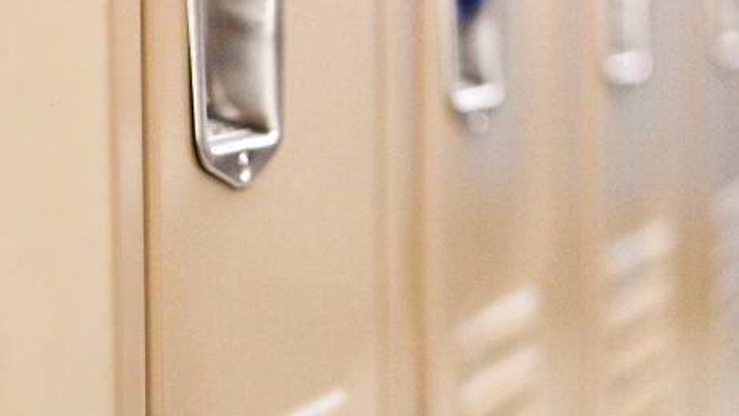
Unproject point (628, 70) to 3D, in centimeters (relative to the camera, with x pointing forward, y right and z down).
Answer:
(197, 30, -16)

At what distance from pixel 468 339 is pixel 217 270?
516 millimetres

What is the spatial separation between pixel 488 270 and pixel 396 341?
0.76 feet

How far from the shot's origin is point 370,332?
4.34 ft

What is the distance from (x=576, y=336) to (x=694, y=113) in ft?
1.78

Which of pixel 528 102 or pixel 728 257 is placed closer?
pixel 528 102

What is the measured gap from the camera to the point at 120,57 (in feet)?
3.09

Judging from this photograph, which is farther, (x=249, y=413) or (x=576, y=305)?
(x=576, y=305)

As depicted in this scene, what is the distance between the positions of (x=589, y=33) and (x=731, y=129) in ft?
2.29

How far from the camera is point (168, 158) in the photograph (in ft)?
3.26

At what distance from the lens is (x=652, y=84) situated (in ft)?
6.84

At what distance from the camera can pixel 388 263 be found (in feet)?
4.42

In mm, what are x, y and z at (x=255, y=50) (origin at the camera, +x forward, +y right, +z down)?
(1100, -75, -103)

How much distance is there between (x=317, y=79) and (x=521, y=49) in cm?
51

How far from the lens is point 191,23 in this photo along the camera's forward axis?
1.01 m

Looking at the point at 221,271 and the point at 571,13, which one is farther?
the point at 571,13

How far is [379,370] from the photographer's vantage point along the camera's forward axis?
1344 mm

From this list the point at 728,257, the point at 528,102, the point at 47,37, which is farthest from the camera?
the point at 728,257

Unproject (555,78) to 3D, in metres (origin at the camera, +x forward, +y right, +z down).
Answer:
(1.77, 0.20, -0.14)

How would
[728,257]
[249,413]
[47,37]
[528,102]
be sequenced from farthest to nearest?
[728,257] > [528,102] > [249,413] > [47,37]

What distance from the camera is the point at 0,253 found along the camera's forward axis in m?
0.93

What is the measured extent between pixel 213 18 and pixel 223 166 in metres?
0.10

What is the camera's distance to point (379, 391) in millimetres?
1345
